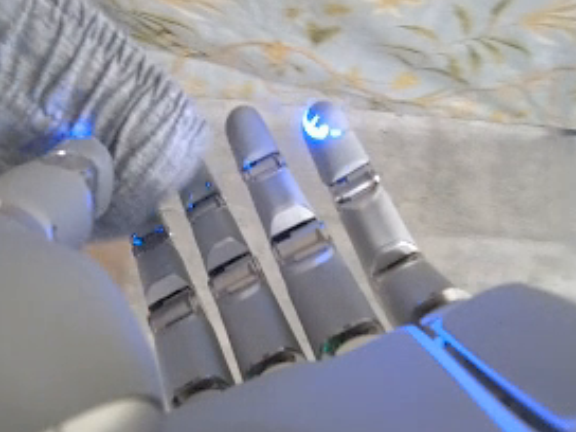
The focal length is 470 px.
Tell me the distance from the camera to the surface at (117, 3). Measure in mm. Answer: 591 mm
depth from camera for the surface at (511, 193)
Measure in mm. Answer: 850 mm
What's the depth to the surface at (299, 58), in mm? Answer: 686 mm
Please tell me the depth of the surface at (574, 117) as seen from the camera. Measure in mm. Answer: 809 mm
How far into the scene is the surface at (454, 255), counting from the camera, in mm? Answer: 825 mm
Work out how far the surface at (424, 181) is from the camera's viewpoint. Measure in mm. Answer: 843 mm
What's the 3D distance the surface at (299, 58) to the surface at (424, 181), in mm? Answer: 306 mm
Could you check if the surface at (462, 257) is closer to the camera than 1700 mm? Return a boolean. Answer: true
